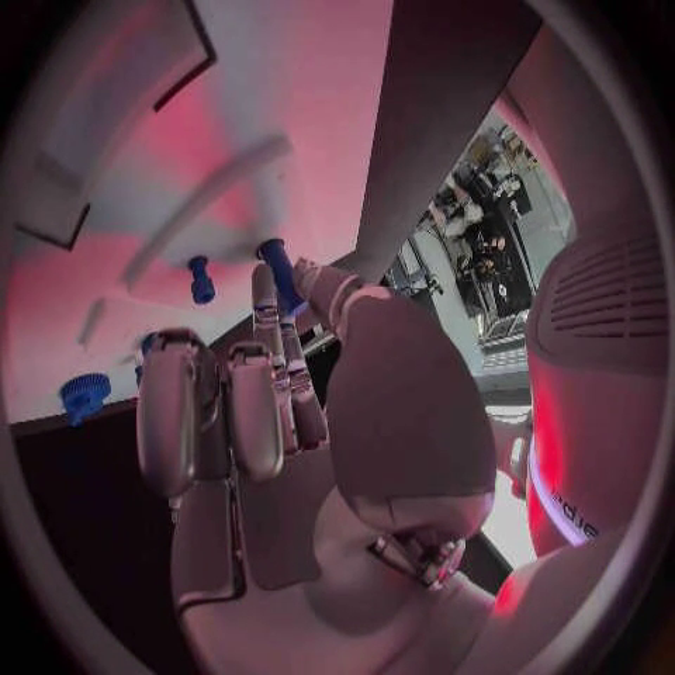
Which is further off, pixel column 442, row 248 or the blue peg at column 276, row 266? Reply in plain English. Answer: Pixel column 442, row 248 is the more distant one.
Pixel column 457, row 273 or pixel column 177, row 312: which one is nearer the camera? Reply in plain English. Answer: Going with pixel column 177, row 312.
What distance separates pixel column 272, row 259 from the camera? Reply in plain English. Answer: Estimated at 4.6 in.
